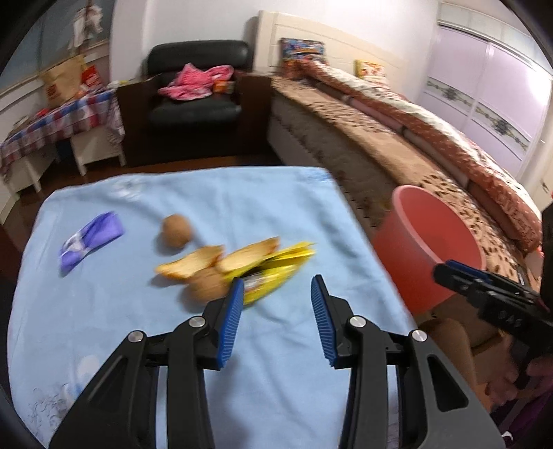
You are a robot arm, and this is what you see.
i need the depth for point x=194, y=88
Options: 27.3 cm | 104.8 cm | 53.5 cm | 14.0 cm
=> 104.8 cm
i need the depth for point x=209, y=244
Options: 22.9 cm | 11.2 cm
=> 22.9 cm
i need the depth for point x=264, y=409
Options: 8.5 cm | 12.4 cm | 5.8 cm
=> 12.4 cm
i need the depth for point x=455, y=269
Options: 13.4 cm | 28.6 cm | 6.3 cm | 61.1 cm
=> 13.4 cm
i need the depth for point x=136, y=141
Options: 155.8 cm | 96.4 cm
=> 96.4 cm
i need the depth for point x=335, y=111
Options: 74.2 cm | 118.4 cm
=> 74.2 cm
